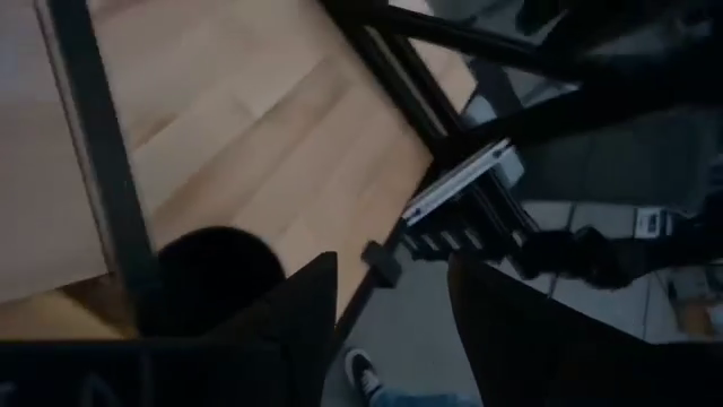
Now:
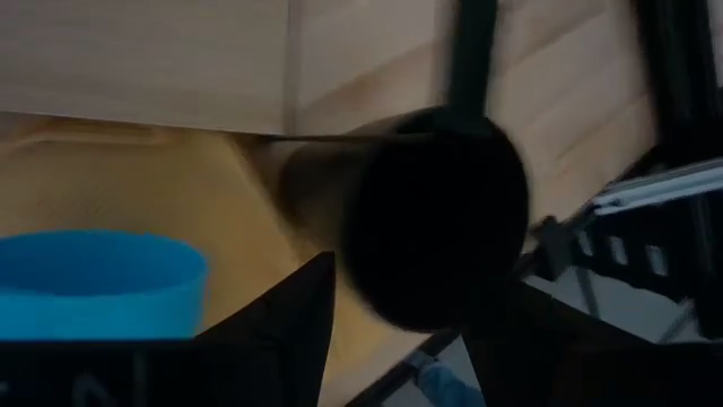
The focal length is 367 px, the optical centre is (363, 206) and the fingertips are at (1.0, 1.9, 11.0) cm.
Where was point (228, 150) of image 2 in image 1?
[63, 300]
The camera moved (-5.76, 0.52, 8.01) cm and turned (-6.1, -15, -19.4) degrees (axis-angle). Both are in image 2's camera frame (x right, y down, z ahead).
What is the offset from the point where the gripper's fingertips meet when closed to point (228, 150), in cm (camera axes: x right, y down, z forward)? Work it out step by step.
Same point in image 1: (63, 300)
Lens distortion: small, but the shift is too small to rely on once the turn is undone
Depth ≈ 17.8 cm
Right of the camera = (x - centre x) * depth / focal length = (228 - 363) * 17.8 / 367 = -6.5 cm
Down from the camera = (y - centre y) * depth / focal length = (150 - 206) * 17.8 / 367 = -2.7 cm
From the fingertips = (right, down, depth) - fingertips = (-6.5, -2.7, 17.8) - (1.0, 1.9, 11.0) = (-7.5, -4.6, 6.8) cm
Between the fingers? no
